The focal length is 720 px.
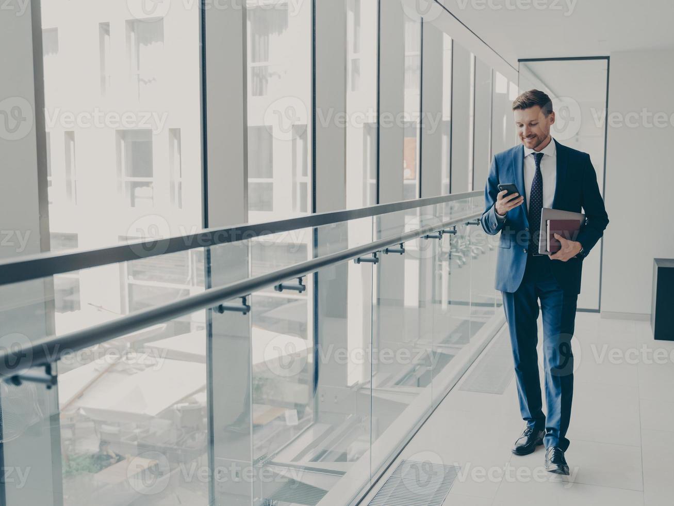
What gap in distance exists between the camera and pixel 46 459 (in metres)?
1.49

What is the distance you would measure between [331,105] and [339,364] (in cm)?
251

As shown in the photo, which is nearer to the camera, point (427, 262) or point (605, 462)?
point (605, 462)

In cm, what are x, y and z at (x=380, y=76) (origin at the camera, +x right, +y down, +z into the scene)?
(37, -151, 614)

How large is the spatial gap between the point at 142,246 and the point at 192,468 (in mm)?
629

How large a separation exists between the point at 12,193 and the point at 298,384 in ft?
3.88

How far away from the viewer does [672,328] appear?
686 centimetres

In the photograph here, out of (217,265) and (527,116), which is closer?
(217,265)

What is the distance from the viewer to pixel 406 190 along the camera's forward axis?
735 cm

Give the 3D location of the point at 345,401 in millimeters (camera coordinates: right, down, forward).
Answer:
(37, 625, 3019)

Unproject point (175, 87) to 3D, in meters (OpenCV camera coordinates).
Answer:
(-0.80, -0.83, 3.55)

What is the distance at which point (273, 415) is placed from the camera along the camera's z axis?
2427 millimetres

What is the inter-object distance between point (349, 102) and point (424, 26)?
1879 millimetres

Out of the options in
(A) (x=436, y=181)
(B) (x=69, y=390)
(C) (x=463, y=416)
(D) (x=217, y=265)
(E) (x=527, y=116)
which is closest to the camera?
(B) (x=69, y=390)

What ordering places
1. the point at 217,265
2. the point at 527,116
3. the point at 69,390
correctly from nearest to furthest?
1. the point at 69,390
2. the point at 217,265
3. the point at 527,116

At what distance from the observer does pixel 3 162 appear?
7.37 feet

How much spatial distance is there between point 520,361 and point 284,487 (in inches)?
64.1

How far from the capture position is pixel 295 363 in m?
2.63

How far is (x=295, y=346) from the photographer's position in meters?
2.66

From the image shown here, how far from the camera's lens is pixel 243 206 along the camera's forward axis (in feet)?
12.5

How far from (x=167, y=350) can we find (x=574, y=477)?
229 cm

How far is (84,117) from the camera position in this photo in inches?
114

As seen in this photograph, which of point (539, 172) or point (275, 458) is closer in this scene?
point (275, 458)
